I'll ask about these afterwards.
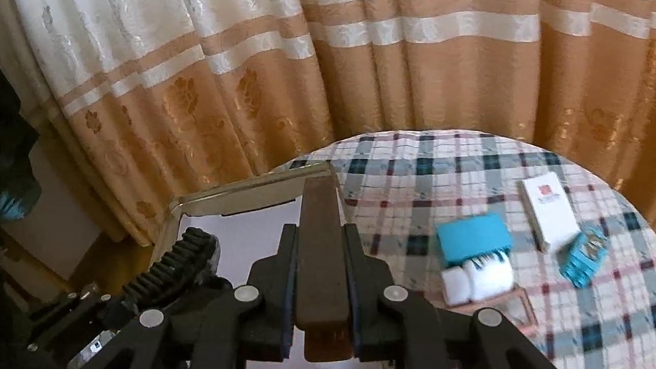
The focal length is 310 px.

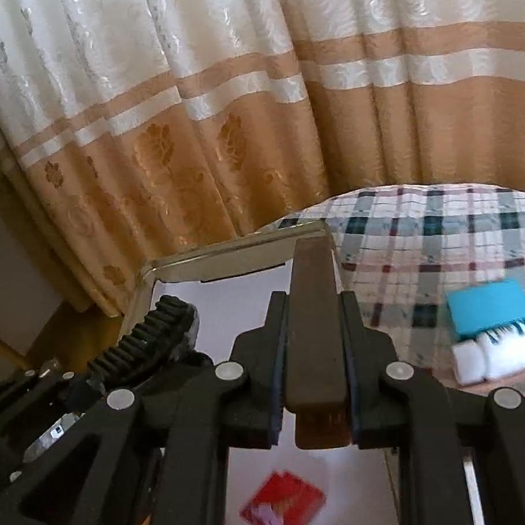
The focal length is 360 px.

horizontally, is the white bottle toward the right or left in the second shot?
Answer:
right
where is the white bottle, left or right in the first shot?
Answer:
right
